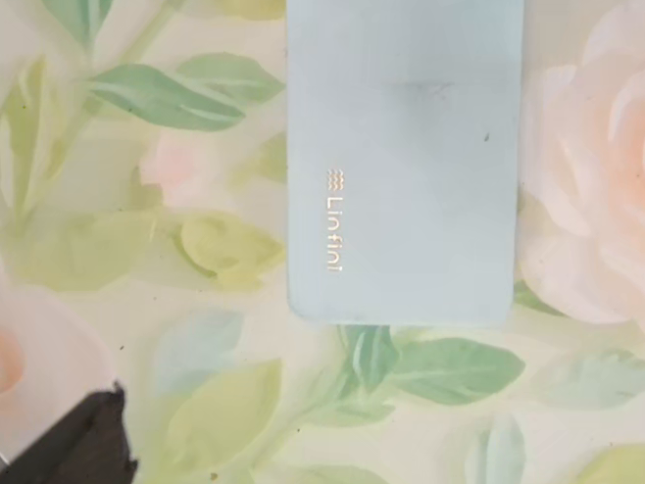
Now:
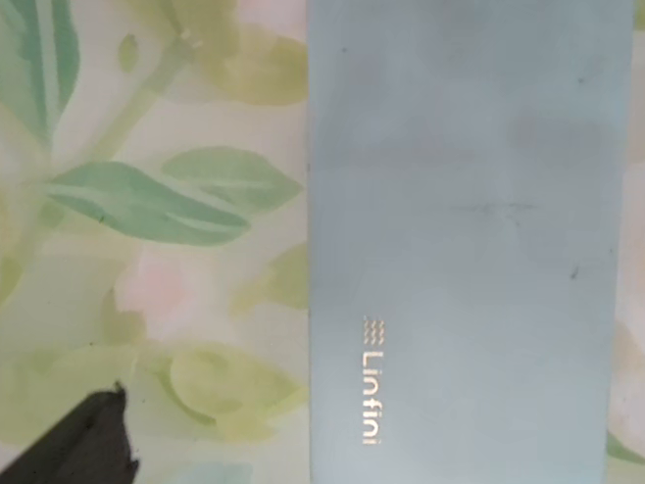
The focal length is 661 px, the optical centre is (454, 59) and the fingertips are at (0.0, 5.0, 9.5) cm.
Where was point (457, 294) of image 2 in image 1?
[398, 153]
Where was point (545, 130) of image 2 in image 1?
[462, 26]
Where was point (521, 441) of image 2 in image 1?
[449, 269]
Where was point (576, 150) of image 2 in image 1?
[486, 40]
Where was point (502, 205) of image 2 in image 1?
[431, 84]
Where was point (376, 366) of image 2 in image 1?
[338, 208]
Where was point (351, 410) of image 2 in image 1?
[318, 242]
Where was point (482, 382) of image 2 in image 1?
[419, 222]
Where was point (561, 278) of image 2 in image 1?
[477, 142]
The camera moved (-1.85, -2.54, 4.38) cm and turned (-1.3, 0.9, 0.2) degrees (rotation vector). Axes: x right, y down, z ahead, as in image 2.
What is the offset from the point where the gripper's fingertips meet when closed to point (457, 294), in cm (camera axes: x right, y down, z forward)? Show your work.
In image 1: (398, 153)
Lens distortion: small
Without the rotation = (398, 153) rotated by (1.3, -0.9, -0.2) degrees = (388, 138)
Shift in y = 138 − 294 = -156 px
Pixels from centre = 138 − 59 = 79 px
Depth = (focal length × move down − pixels from centre × move ahead) ÷ shift = (661 × (-2.54) − 79 × 4.38) ÷ (-156) = (-1678.94 − 346.02) ÷ (-156) = -2024.96 ÷ (-156) = 13.0 cm
Right of the camera ≈ 0.0 cm
Down from the camera ≈ 4.3 cm
From the fingertips = (right, down, depth) − fingertips = (0.0, 4.3, 13.0) − (0.0, 5.0, 9.5) = (0.0, -0.7, 3.5) cm
Would closing now pinch that exact spot? no
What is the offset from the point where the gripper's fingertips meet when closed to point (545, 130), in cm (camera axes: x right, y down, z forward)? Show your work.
In image 1: (462, 26)
Lens distortion: small
Without the rotation = (462, 26) rotated by (1.3, -0.9, -0.2) degrees = (451, 11)
Shift in y = 11 − 130 = -119 px
Pixels from centre = 11 − 59 = -48 px
Depth = (focal length × move down − pixels from centre × move ahead) ÷ shift = (661 × (-2.54) − (-48) × 4.38) ÷ (-119) = (-1678.94 − (-210.24)) ÷ (-119) = -1468.7 ÷ (-119) = 12.3 cm
Right of the camera = (x − centre x) × depth ÷ focal length = (545 − 454) × 12.3 ÷ 661 = 1.7 cm
Down from the camera = (y − centre y) × depth ÷ focal length = (130 − 59) × 12.3 ÷ 661 = 1.3 cm
From the fingertips = (right, down, depth) − fingertips = (1.7, 1.3, 12.3) − (0.0, 5.0, 9.5) = (1.7, -3.7, 2.8) cm
Would closing now pinch that exact spot? no
